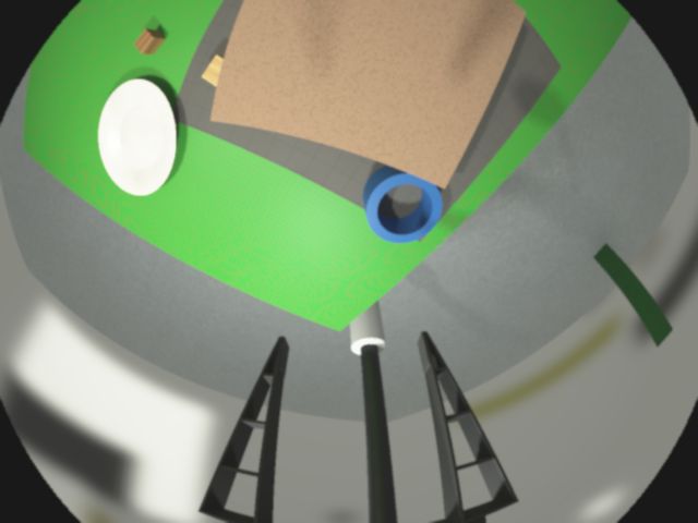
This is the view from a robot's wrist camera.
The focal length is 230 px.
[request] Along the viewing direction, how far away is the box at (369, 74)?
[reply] 15.8 cm
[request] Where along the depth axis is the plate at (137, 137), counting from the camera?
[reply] 22.2 cm
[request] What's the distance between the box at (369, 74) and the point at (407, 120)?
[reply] 5.6 cm
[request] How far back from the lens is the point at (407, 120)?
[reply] 18.6 cm
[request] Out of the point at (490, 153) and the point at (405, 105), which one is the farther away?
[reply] the point at (490, 153)
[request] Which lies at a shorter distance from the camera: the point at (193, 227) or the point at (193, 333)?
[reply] the point at (193, 227)
